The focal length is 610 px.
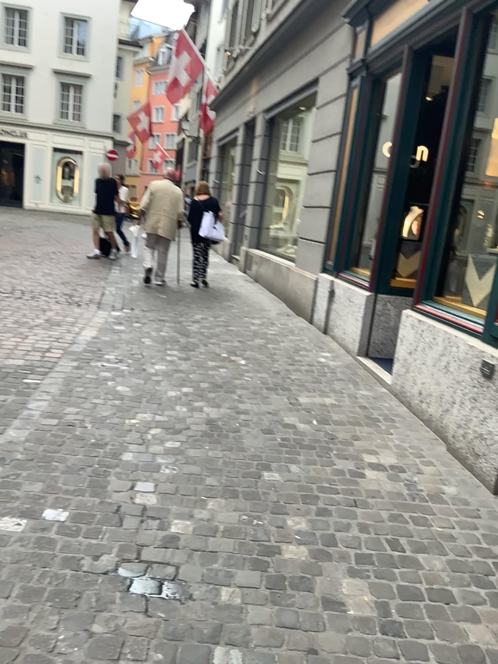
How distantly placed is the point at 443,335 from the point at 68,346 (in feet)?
9.35

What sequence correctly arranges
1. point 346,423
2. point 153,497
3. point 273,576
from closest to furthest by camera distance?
point 273,576 → point 153,497 → point 346,423

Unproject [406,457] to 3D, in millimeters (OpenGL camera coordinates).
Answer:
(896, -713, -3465)

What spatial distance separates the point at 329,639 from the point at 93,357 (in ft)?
10.4

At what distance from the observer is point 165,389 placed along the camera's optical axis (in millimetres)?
4207

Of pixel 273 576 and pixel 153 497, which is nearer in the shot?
pixel 273 576

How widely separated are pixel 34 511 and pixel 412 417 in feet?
8.67

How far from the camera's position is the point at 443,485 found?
314cm

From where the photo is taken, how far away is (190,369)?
186 inches

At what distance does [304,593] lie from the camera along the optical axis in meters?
2.15

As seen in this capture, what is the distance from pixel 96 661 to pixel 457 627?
46.6 inches

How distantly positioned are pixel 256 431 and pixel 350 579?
1456mm

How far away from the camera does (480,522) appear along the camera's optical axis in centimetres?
279

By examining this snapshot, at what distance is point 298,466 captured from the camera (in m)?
3.23

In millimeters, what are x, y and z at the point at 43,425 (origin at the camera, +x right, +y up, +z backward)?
(-1127, -515, -3316)

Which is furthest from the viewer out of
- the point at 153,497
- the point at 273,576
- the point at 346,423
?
the point at 346,423

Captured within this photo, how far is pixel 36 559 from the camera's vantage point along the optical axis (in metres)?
2.16

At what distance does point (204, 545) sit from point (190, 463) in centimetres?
76

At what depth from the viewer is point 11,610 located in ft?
6.22

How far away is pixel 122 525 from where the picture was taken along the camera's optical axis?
2.46 metres

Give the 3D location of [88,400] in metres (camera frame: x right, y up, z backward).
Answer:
(-1.00, -0.43, -3.79)
